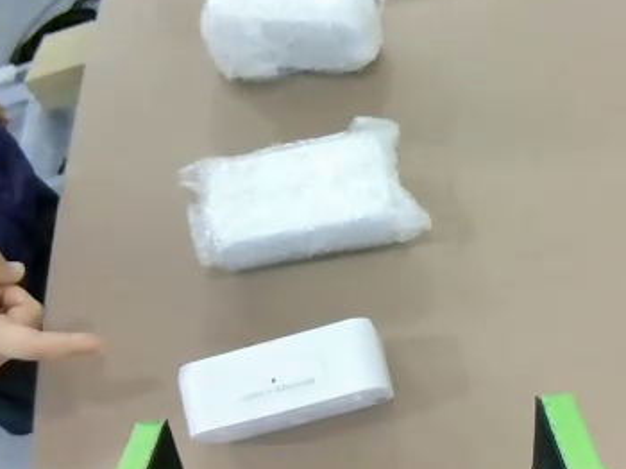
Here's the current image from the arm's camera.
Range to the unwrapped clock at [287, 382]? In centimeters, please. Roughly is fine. 40 centimetres
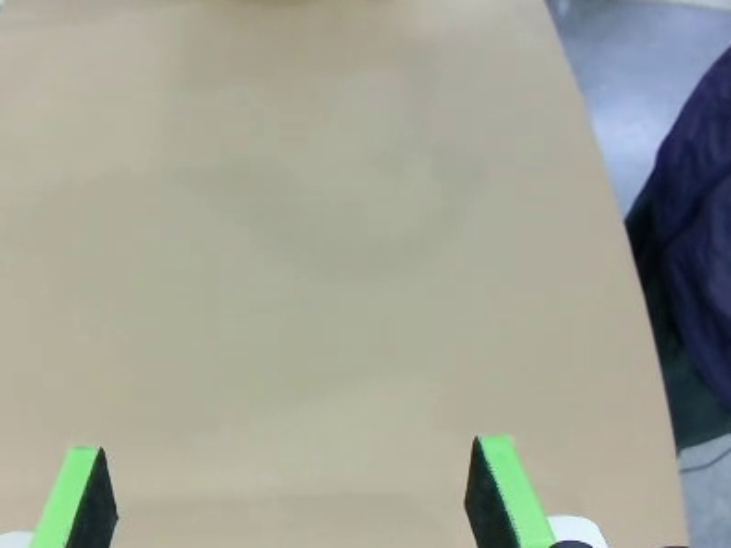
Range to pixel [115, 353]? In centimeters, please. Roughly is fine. 47 centimetres
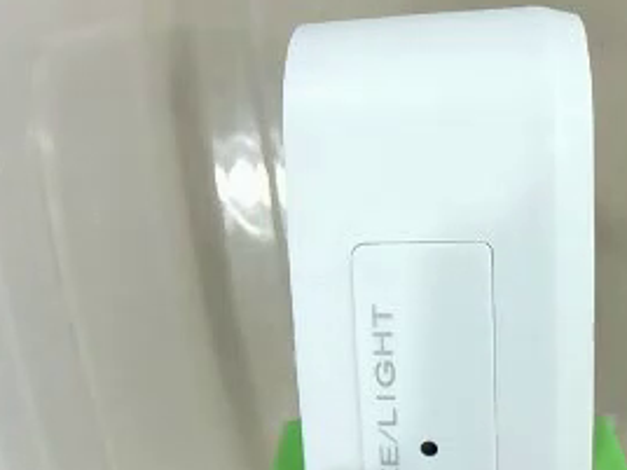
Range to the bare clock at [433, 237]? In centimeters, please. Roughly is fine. 11 centimetres
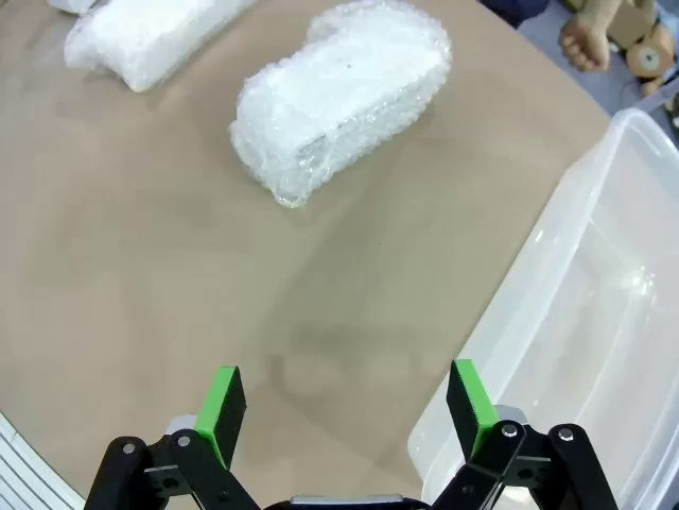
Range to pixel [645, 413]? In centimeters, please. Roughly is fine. 25 centimetres
